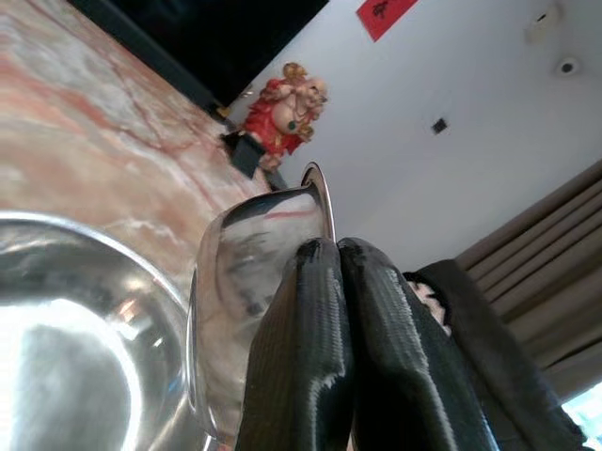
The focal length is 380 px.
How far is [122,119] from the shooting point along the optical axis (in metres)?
0.487

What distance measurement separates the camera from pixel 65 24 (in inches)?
21.97

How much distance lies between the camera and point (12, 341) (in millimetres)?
183

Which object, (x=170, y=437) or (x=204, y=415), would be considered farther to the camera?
(x=170, y=437)

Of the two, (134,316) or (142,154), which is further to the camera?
(142,154)

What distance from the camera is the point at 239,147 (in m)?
0.771

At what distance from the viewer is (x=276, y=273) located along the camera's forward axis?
12.0cm

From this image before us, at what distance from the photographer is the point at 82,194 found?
32.4 centimetres

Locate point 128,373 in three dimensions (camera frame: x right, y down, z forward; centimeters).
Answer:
(-10.0, 8.5, 21.7)

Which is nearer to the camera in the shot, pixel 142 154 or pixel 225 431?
pixel 225 431

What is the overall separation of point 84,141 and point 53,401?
283mm

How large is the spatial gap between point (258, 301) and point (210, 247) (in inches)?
1.21

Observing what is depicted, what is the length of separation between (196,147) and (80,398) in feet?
1.646

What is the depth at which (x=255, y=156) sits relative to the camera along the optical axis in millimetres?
817

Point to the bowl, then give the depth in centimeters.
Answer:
(254, 283), 12.1 centimeters

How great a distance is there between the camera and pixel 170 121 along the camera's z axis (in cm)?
62.2

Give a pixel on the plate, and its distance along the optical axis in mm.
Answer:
(74, 339), 206 mm

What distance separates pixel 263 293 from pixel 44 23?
0.590 meters

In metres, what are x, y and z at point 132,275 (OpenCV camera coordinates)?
(-0.105, 0.031, 0.233)
